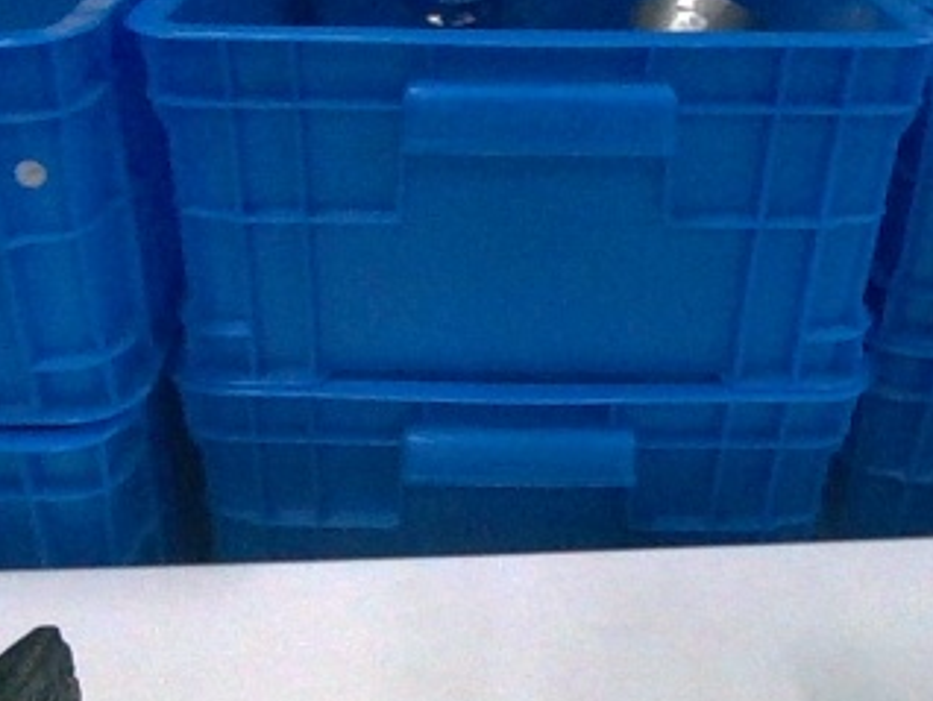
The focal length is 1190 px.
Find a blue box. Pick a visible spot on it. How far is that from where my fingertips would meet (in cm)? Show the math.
Where the fingertips would meet: at (571, 644), depth ≈ 10.0 cm
Blue box: at (547, 197), depth ≈ 47.9 cm
Forward = object depth - fingertip depth = 47.9 - 10.0 = 37.9 cm
Right of the fingertips ≈ 2.3 cm
Down from the fingertips ≈ -9.5 cm
Distance = √(forward² + right² + down²) = √(37.9² + 2.3² + (-9.5)²) = 39.1 cm
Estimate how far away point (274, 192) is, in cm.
48.0
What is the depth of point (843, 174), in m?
0.480
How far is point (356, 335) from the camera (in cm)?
51.6
